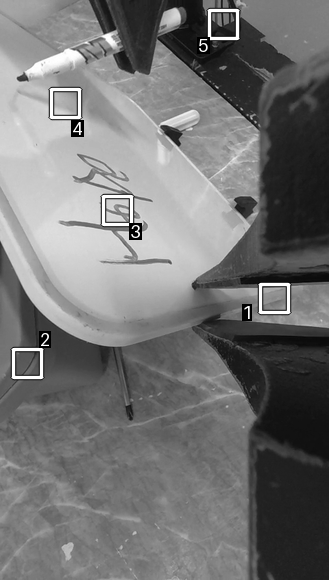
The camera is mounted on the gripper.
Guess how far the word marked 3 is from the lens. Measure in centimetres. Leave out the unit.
14
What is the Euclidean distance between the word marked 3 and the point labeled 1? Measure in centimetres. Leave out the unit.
12
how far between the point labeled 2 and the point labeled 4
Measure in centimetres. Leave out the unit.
18
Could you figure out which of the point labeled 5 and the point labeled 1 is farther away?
point labeled 5
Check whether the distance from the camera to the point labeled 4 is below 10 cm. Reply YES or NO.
NO
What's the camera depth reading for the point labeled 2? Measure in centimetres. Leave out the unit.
14
